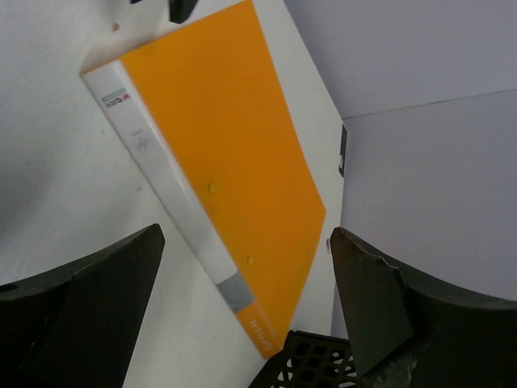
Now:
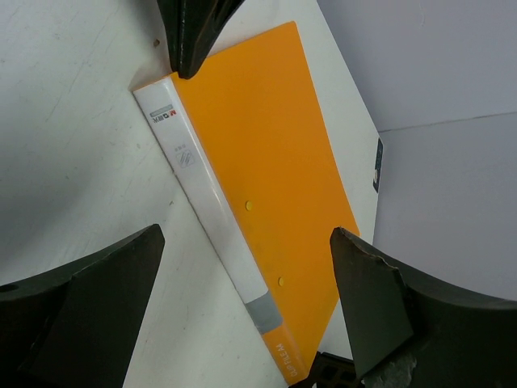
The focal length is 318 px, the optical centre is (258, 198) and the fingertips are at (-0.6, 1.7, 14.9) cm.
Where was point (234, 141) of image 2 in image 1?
[193, 126]
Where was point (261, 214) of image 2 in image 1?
[226, 197]
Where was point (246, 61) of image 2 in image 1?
[201, 45]
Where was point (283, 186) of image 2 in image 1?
[247, 169]
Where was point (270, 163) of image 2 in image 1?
[232, 147]
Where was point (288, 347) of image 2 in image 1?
[262, 323]
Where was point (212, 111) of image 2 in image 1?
[167, 96]
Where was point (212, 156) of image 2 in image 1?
[171, 140]
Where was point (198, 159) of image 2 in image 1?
[156, 144]
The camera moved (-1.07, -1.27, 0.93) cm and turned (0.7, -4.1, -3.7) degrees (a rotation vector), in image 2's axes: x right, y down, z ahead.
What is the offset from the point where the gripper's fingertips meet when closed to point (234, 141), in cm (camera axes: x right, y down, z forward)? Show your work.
Match in image 1: (193, 126)
Lens distortion: small
Without the rotation = (193, 126) rotated by (-0.7, 4.1, 3.7) degrees = (221, 128)
Disparity in x = 221 − 234 = -13 px
Pixels from centre = 221 − 258 = -37 px
Depth = (focal length × move right − pixels from centre × move ahead) ÷ disparity = (318 × (-1.07) − (-37) × 0.93) ÷ (-13) = (-340.26 − (-34.41)) ÷ (-13) = -305.85 ÷ (-13) = 23.5 cm
Right of the camera = (x − centre x) × depth ÷ focal length = (234 − 258) × 23.5 ÷ 318 = -1.8 cm
Down from the camera = (y − centre y) × depth ÷ focal length = (141 − 198) × 23.5 ÷ 318 = -4.2 cm
Offset = (right, down, depth) − fingertips = (-1.8, -4.2, 23.5) − (-0.6, 1.7, 14.9) = (-1.2, -5.9, 8.6) cm
Between the fingers? no
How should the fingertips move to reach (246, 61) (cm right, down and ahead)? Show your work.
Match in image 1: (201, 45)
Lens distortion: small, but there's too little parallax to triangulate reliably
Estimated depth ≈ 26.5 cm
Right of the camera = (x − centre x) × depth ÷ focal length = (246 − 258) × 26.5 ÷ 318 = -1.0 cm
Down from the camera = (y − centre y) × depth ÷ focal length = (61 − 198) × 26.5 ÷ 318 = -11.4 cm
Offset = (right, down, depth) − fingertips = (-1.0, -11.4, 26.5) − (-0.6, 1.7, 14.9) = (-0.4, -13.1, 11.6) cm
Between the fingers? no
